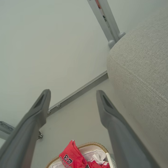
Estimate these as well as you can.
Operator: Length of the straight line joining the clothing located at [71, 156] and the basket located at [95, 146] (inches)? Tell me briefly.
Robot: About 4.1 inches, straight-line.
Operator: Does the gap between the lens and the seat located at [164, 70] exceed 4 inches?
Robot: Yes
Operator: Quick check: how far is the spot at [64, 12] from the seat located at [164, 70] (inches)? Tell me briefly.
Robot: Around 21.2 inches, point to point.
